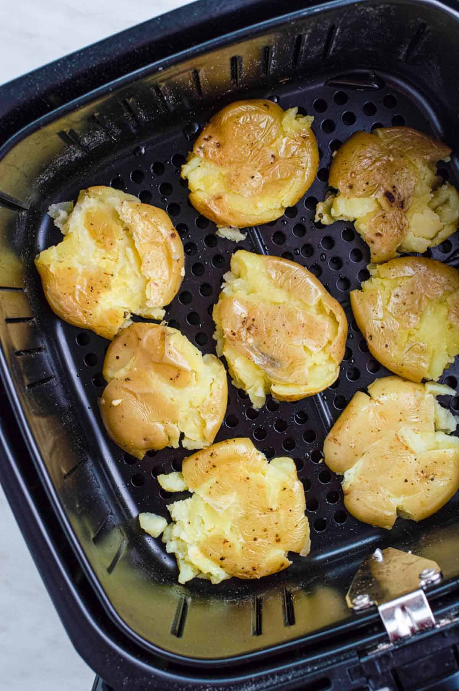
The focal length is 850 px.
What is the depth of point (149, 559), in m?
0.398
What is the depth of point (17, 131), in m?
0.352
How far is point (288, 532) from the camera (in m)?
0.388
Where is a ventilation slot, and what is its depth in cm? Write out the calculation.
Pixel: (357, 81)
Edge pixels: (326, 81), (384, 81)
Apparent size = 384 - 326 = 58 px
Actual size: about 2.7 cm
Distance from the camera = focal length * actual size / apparent size = 850 * 2.7 / 58 = 39.6 cm
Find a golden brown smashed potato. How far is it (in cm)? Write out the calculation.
Pixel: (233, 513)
Edge pixels: (152, 534), (303, 495)
Apparent size = sqrt((303 - 152)^2 + (534 - 495)^2) = 156 px
Actual size: about 7.2 cm
Distance from the camera = focal length * actual size / apparent size = 850 * 7.2 / 156 = 39.2 cm
